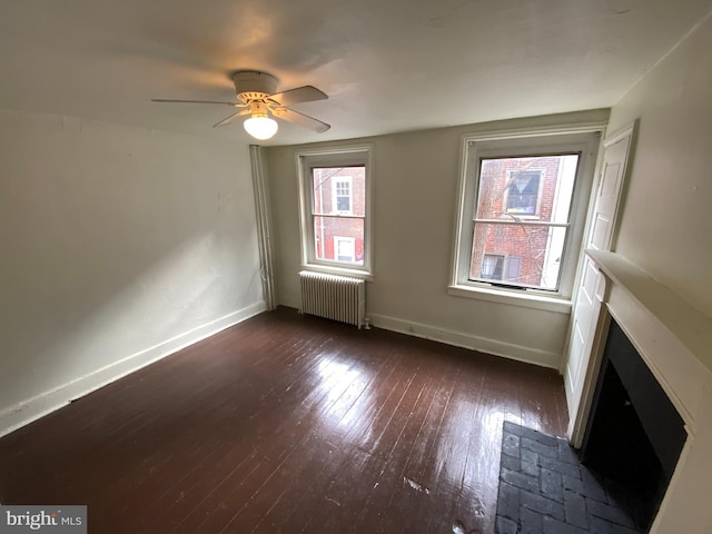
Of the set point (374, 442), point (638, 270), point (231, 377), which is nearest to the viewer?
point (638, 270)

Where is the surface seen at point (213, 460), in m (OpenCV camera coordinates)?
(-0.87, 1.18, 1.73)

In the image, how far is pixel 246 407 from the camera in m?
2.16

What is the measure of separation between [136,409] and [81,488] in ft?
2.04

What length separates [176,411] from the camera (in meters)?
2.13

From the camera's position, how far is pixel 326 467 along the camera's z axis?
1.68 metres

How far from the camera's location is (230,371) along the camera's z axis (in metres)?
2.61

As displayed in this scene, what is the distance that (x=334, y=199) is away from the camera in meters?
3.57

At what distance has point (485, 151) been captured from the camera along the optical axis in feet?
8.54

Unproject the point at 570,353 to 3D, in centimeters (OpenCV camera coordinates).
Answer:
(177, 71, 236)

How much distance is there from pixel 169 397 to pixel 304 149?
285cm

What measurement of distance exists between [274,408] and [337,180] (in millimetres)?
2545

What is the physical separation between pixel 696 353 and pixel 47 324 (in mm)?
3411

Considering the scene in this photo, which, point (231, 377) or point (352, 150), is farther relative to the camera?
point (352, 150)

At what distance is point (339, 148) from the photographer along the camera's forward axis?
10.5 feet

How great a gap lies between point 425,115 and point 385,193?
956 millimetres

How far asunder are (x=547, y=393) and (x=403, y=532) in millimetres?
1640

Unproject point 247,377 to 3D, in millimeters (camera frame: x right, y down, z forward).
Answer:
(-957, 976, 2510)

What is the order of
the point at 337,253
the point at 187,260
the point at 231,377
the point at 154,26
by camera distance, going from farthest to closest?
the point at 337,253 > the point at 187,260 > the point at 231,377 > the point at 154,26

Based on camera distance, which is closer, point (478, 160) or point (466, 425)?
point (466, 425)

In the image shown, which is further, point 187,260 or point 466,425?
point 187,260

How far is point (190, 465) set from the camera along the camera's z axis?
1699mm

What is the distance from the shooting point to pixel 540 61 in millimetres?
1332
